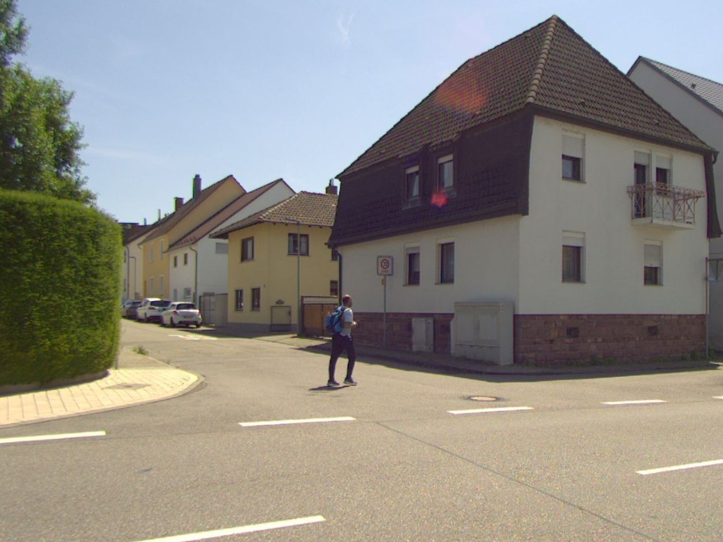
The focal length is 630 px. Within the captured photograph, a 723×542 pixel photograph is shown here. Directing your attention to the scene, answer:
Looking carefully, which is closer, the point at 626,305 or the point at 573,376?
the point at 573,376

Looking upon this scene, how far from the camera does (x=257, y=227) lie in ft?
113

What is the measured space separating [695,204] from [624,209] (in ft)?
12.4

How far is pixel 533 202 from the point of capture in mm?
17400

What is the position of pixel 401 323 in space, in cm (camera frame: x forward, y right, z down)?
(2179, 143, 176)

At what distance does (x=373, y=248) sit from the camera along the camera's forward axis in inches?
929

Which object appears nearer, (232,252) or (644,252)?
(644,252)

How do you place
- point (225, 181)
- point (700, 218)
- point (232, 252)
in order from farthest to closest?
1. point (225, 181)
2. point (232, 252)
3. point (700, 218)

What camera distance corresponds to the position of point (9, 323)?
967 cm

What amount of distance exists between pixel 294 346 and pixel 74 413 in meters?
14.5

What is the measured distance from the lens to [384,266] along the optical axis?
73.6ft

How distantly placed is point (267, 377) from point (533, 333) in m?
7.77

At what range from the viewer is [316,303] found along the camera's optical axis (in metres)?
28.0

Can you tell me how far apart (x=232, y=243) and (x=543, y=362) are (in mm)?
24364

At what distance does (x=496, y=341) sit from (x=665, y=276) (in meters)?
7.50

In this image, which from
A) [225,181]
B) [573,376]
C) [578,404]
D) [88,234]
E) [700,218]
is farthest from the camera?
[225,181]

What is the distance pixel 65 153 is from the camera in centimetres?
1805

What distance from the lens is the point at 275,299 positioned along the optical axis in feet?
109

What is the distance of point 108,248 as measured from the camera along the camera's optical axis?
12.4 meters

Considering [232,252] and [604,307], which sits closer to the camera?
[604,307]

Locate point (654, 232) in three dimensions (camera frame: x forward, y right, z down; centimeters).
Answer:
(1992, 958, -120)

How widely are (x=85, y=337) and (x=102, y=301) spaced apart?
2.67ft

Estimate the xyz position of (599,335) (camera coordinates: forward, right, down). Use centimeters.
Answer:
(1853, 724, 187)
